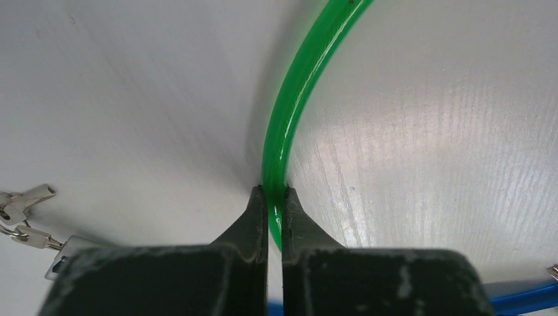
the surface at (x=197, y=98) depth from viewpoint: 119 mm
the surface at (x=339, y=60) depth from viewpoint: 111 mm
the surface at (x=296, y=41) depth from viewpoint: 106 mm
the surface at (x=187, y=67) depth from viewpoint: 112 mm
